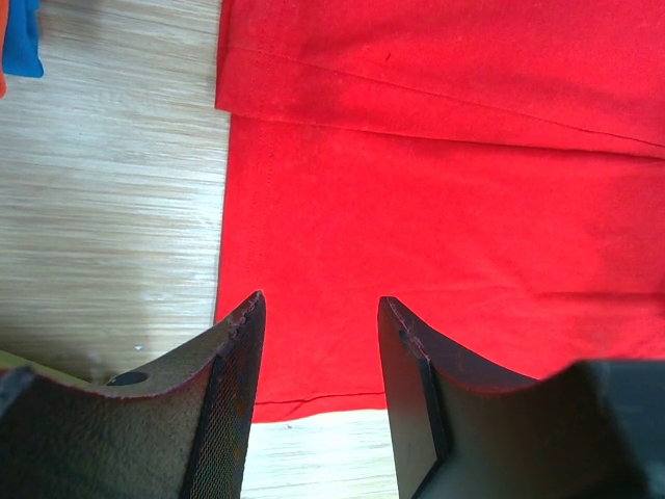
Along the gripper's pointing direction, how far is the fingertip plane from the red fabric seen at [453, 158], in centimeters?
Ignoring sideways offset, the red fabric seen at [453, 158] is ahead of the fingertips along the gripper's pointing direction by 11.2 cm.
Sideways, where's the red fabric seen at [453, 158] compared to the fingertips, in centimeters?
Laterally, the red fabric seen at [453, 158] lies away from the gripper tips by 7.5 cm right.
